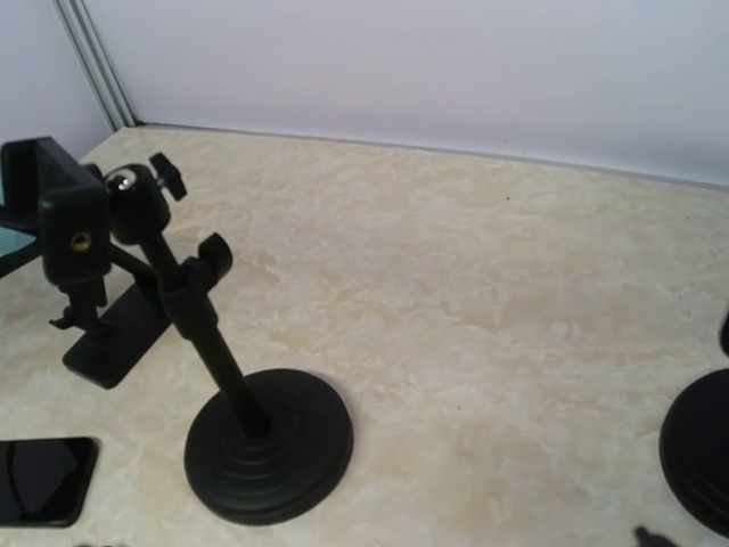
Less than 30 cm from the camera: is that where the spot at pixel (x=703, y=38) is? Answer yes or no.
no

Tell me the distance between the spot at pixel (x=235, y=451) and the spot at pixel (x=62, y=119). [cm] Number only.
68.5

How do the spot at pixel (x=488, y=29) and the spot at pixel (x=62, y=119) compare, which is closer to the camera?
spot at pixel (x=488, y=29)

